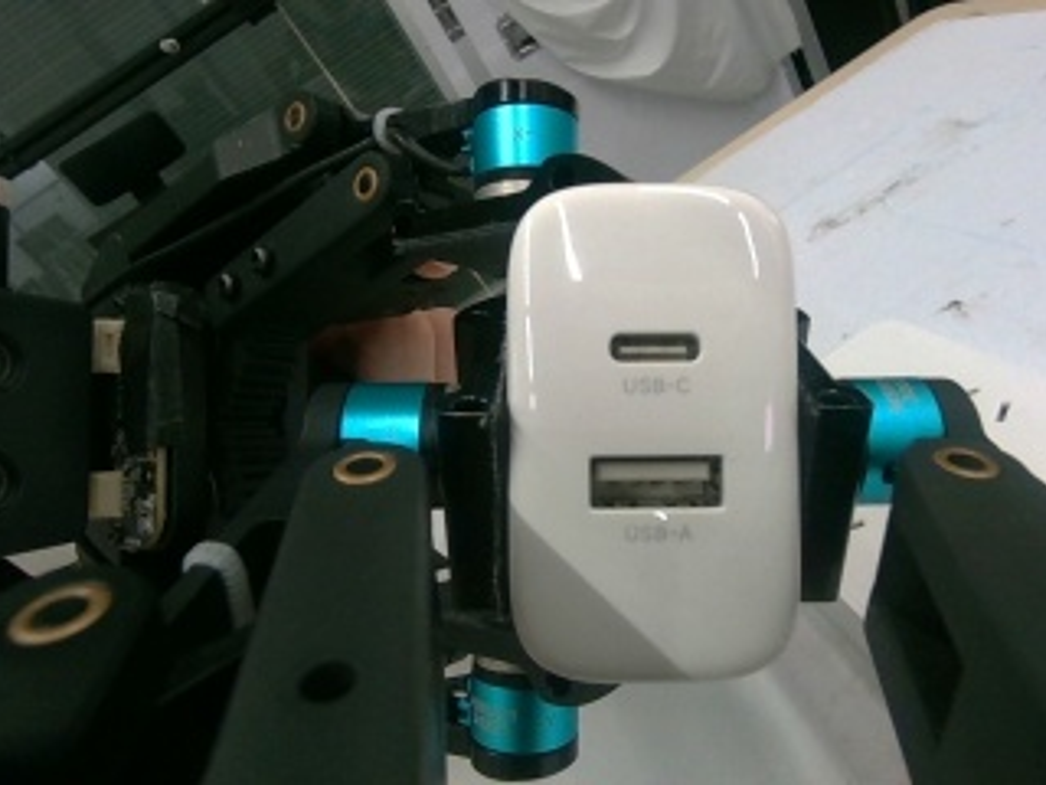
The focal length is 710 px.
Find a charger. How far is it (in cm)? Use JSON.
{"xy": [652, 387], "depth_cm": 8.0}
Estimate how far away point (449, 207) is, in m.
0.105
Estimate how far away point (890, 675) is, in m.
0.077
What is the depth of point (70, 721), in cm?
4.6
